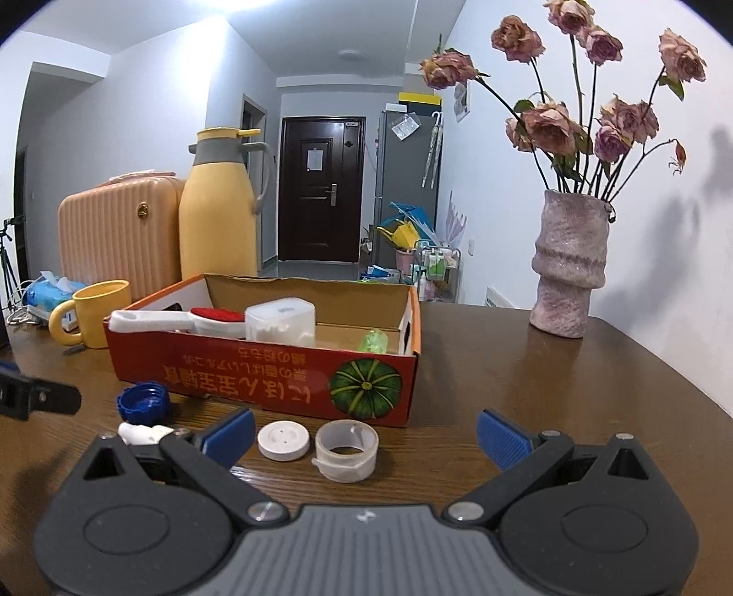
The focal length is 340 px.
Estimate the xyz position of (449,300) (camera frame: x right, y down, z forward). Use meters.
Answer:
(0.514, -0.190, 2.114)

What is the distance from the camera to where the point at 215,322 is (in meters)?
0.33

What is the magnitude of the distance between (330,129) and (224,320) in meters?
4.67

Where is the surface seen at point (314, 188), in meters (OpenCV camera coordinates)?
(-0.740, -1.966, 4.380)

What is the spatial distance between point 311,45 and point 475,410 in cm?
403.7

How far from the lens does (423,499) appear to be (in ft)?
0.69

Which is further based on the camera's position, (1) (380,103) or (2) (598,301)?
(1) (380,103)

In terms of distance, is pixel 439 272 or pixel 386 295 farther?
pixel 439 272

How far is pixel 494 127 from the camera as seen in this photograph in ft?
4.52

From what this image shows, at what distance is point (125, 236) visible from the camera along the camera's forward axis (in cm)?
47.7

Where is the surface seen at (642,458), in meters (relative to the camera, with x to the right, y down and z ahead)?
(0.071, 0.033, 0.062)

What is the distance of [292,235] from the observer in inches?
181.77

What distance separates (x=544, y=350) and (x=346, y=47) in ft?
12.80

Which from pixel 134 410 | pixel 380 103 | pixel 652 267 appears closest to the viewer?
pixel 134 410

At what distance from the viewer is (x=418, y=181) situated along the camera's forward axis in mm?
2814

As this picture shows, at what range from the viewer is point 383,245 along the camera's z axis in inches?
118.87

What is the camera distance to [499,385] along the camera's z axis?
14.33 inches

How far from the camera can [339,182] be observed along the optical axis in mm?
4342

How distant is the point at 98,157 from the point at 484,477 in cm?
380.1

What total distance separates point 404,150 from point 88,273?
110.65 inches

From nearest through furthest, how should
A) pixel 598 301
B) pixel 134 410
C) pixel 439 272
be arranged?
pixel 134 410, pixel 598 301, pixel 439 272

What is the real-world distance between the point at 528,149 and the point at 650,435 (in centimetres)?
50.0

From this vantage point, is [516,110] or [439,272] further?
[439,272]
